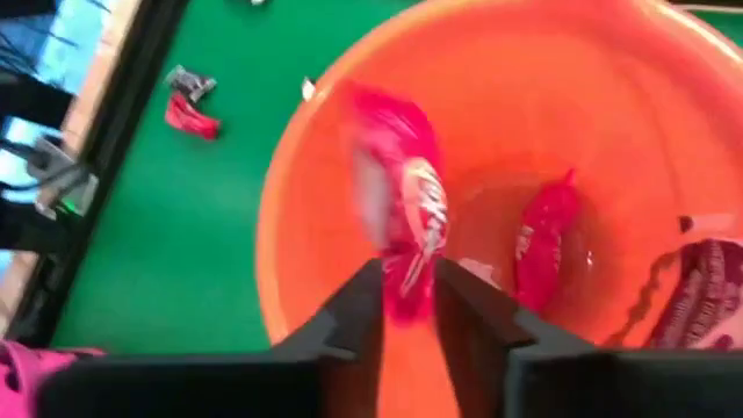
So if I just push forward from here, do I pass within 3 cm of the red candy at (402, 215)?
yep
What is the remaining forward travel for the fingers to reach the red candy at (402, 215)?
12 mm
